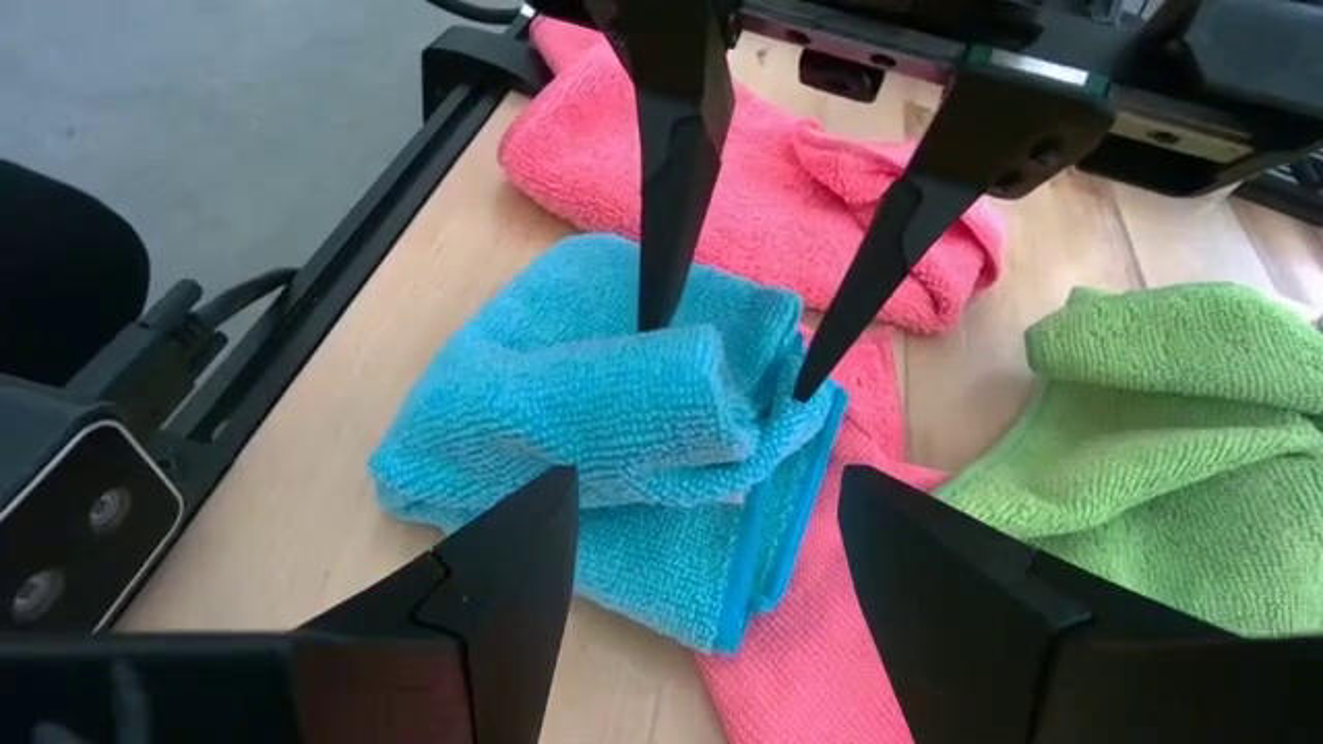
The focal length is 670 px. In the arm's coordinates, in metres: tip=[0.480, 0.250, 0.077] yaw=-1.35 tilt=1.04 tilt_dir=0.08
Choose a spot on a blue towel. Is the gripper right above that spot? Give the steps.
Blue towel: at (619, 447)
Going straight down, the gripper lands at: (618, 649)
Error right in the picture ≈ -0.013 m
Error up in the picture ≈ 0.022 m
Picture right, in the arm's axes = (cos(yaw), sin(yaw)) = (cos(-1.35), sin(-1.35)) = (0.219, -0.976)
Picture up, in the arm's axes = (-sin(yaw), cos(yaw)) = (0.976, 0.219)
Move = error right × picture right + error up × picture up = -0.013 × (0.219, -0.976) + 0.022 × (0.976, 0.219) = (0.019, 0.018) m
Target = tip + move = (0.480, 0.250) + (0.019, 0.018) = (0.499, 0.268) m
Length of the move = √(0.019² + 0.018²) = 0.026 m
Lined up (within 0.02 m)? 0.026 ≥ 0.02, so no
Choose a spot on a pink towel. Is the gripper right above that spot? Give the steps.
Pink towel: at (796, 176)
Going straight down, the gripper lands at: (618, 649)
Error right in the picture ≈ 0.066 m
Error up in the picture ≈ 0.196 m
Picture right, in the arm's axes = (cos(yaw), sin(yaw)) = (cos(-1.35), sin(-1.35)) = (0.219, -0.976)
Picture up, in the arm's axes = (-sin(yaw), cos(yaw)) = (0.976, 0.219)
Move = error right × picture right + error up × picture up = 0.066 × (0.219, -0.976) + 0.196 × (0.976, 0.219) = (0.206, -0.021) m
Target = tip + move = (0.480, 0.250) + (0.206, -0.021) = (0.686, 0.229) m
Length of the move = √(0.206² + (-0.021)²) = 0.207 m
Lined up (within 0.02 m)? 0.207 ≥ 0.02, so no
